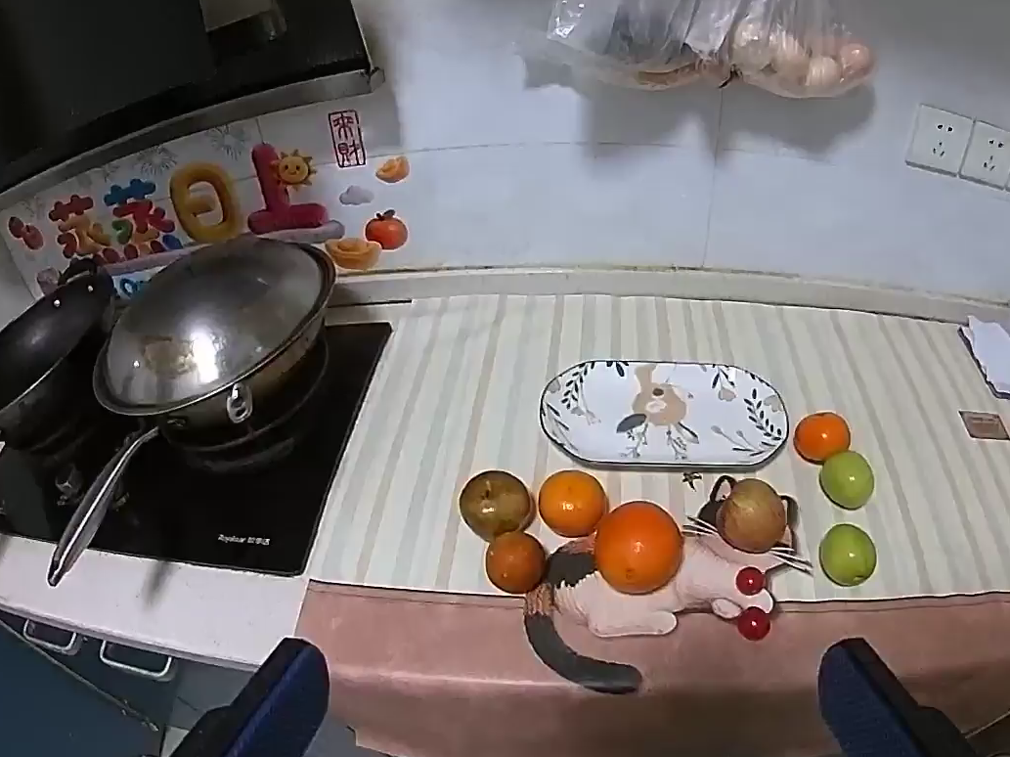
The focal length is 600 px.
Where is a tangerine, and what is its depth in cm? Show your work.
Location: (639, 547)
Edges: (638, 501), (638, 593)
Size in the image = 593 - 501 = 92 px
Real size ≈ 8.1 cm
Distance from the camera = focal length * real size / size in the image = 600 * 8.1 / 92 = 52.8 cm
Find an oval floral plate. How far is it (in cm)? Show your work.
Location: (606, 410)
Edges: (540, 408), (787, 420)
Size in the image = sqrt((787 - 540)^2 + (420 - 408)^2) = 247 px
Real size ≈ 28.2 cm
Distance from the camera = focal length * real size / size in the image = 600 * 28.2 / 247 = 68.5 cm
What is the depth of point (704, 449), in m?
0.646
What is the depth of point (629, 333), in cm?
78.6
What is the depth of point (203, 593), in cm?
54.4
